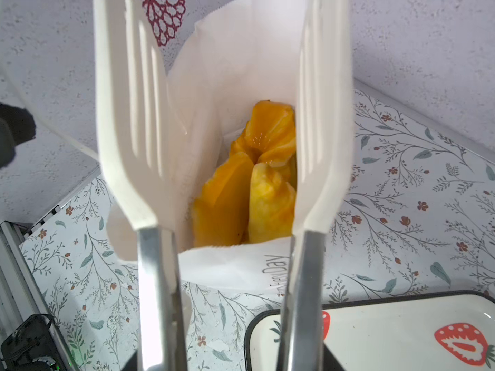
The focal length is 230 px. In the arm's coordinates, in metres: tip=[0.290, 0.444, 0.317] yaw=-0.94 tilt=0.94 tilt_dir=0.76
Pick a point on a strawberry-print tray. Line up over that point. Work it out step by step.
Strawberry-print tray: at (434, 352)
Going straight down, the gripper lands at: (263, 324)
Error right in the picture ≈ 0.223 m
Error up in the picture ≈ -0.033 m
Picture right, in the arm's axes = (cos(yaw), sin(yaw)) = (cos(-0.94), sin(-0.94)) = (0.590, -0.808)
Picture up, in the arm's axes = (-sin(yaw), cos(yaw)) = (0.808, 0.590)
Move = error right × picture right + error up × picture up = 0.223 × (0.590, -0.808) + (-0.033) × (0.808, 0.590) = (0.105, -0.200) m
New position = tip + move = (0.290, 0.444) + (0.105, -0.200) = (0.395, 0.244) m
Distance to move = √(0.105² + (-0.200)²) = 0.226 m
Lined up to begin with (within 0.02 m)? 0.226 ≥ 0.02, so no
